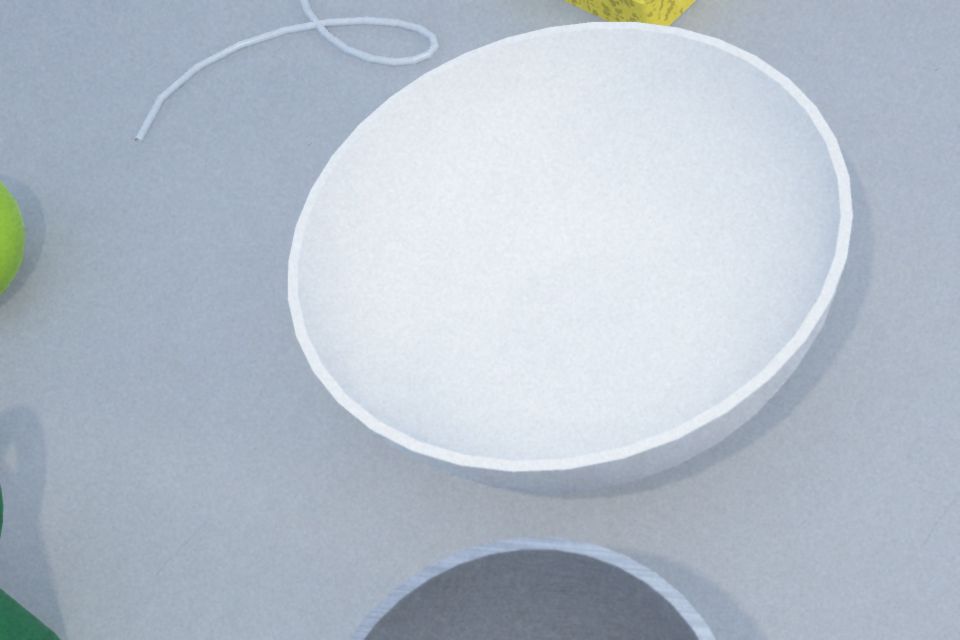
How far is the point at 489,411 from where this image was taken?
412mm

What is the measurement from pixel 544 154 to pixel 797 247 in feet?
0.31

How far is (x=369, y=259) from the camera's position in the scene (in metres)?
0.42

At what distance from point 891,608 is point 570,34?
19.4 centimetres

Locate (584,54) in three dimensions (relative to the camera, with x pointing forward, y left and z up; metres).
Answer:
(0.426, -0.033, 0.083)

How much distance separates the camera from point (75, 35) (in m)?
0.58

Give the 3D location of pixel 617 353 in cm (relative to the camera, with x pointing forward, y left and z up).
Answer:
(41.6, -4.2, -1.0)

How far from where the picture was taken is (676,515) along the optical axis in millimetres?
384

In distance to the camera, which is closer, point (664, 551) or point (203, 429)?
point (664, 551)

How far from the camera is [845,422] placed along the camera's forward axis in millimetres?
388

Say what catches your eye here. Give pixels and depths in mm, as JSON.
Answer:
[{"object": "bowl", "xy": [572, 255], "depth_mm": 442}]

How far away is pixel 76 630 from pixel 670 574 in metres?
0.18

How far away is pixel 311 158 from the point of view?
503mm

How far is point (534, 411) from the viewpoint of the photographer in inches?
16.16

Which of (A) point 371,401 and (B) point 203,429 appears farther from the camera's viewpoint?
(B) point 203,429

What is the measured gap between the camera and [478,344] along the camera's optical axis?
429 millimetres

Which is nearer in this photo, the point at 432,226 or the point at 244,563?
the point at 244,563

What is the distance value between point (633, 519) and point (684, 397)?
0.04m
